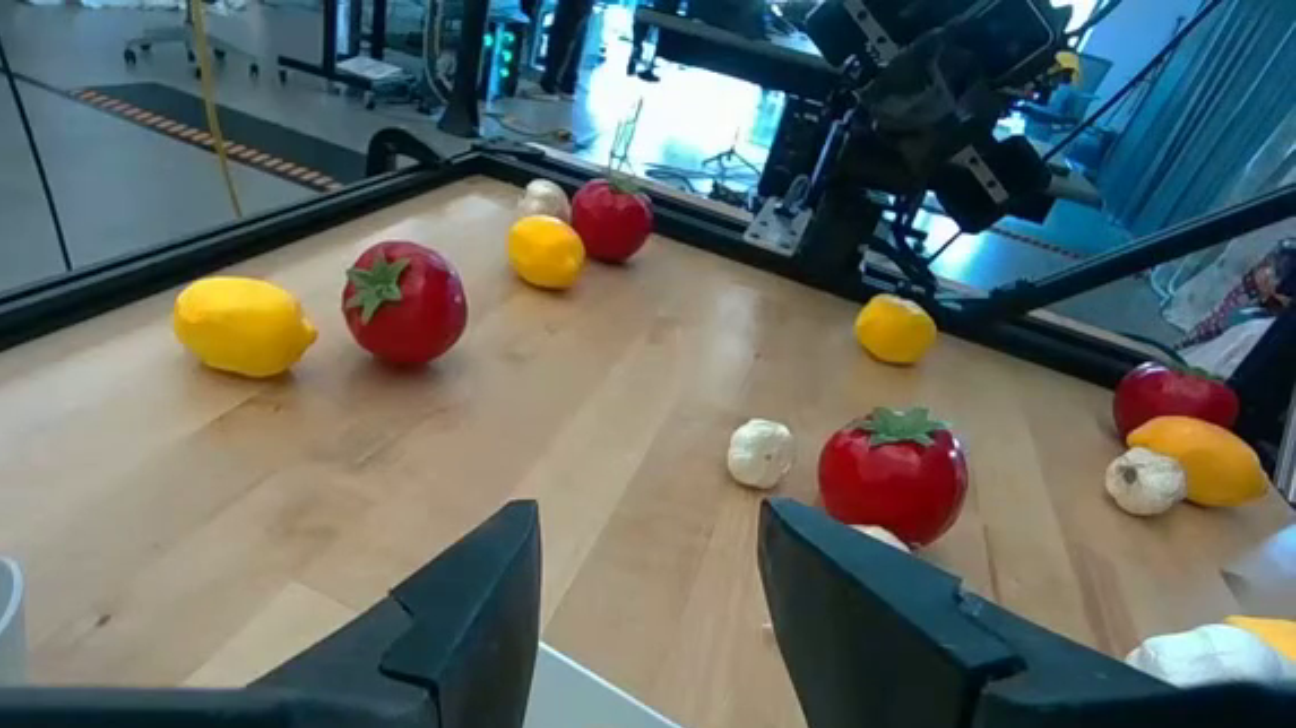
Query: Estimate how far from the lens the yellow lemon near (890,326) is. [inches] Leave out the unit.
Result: 21.9
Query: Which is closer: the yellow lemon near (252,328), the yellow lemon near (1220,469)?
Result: yellow lemon near (252,328)
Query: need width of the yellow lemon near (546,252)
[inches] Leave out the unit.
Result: 2.2
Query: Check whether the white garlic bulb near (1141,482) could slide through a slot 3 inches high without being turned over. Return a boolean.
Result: true
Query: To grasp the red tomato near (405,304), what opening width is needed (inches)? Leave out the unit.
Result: 2.6
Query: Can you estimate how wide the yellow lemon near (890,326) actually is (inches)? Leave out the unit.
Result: 2.3
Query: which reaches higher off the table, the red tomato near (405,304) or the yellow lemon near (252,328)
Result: red tomato
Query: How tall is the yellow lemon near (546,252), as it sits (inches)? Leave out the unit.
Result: 1.7
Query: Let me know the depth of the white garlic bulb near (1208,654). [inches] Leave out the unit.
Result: 11.1
